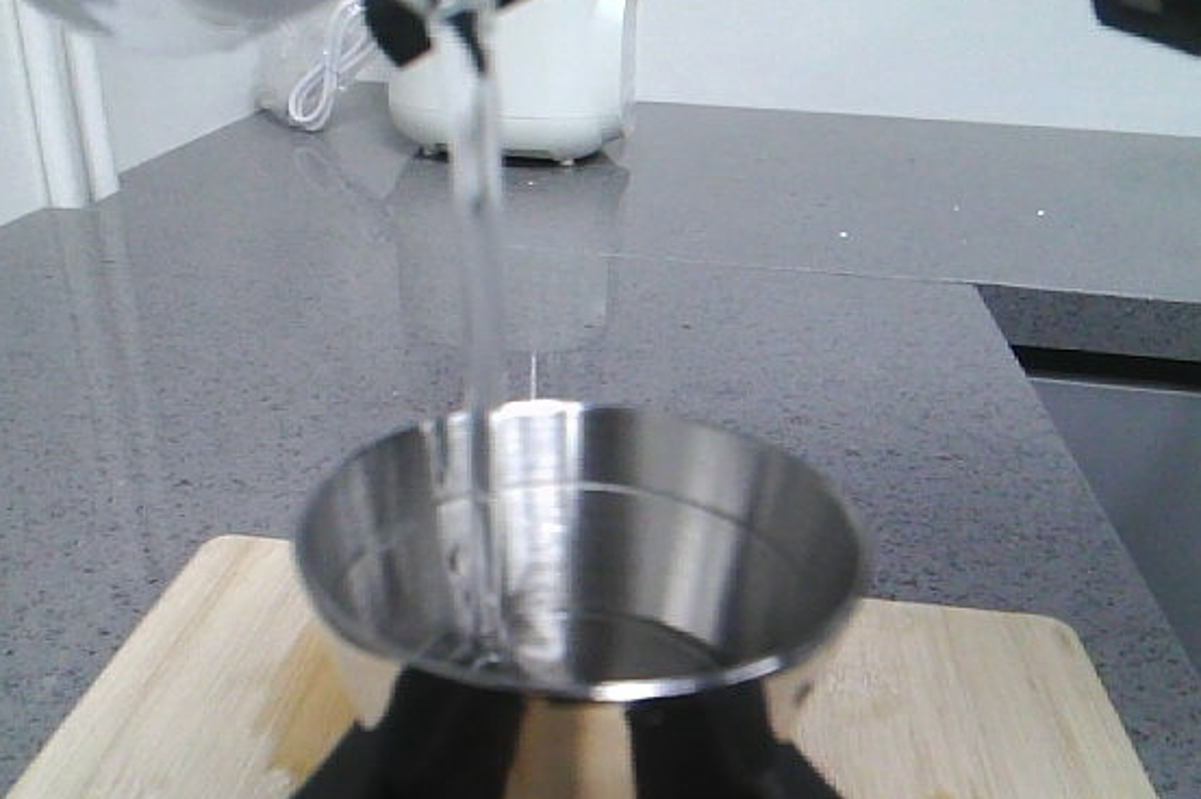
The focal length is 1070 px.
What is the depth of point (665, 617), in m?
0.114
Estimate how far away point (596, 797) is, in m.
0.078
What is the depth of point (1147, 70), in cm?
111.3
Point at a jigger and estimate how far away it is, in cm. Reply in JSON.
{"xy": [570, 771], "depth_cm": 7.5}
